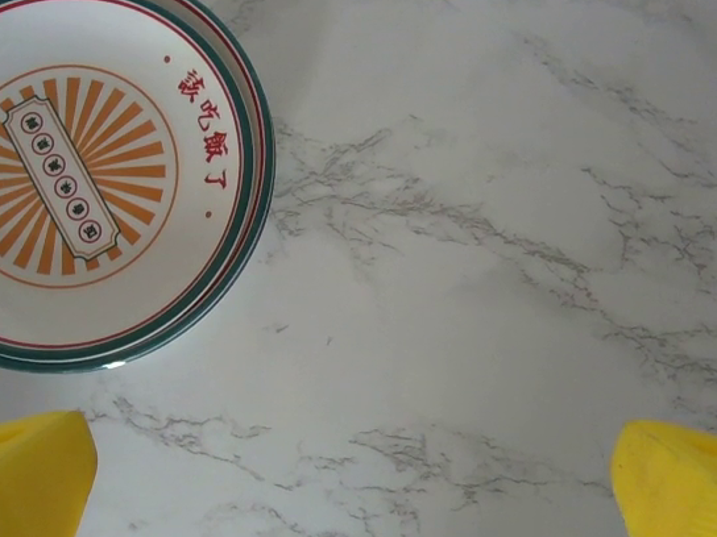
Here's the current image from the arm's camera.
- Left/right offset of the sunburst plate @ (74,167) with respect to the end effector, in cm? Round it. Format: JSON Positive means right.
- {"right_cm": -14}
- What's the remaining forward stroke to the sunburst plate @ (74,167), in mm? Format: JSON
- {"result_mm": 181}
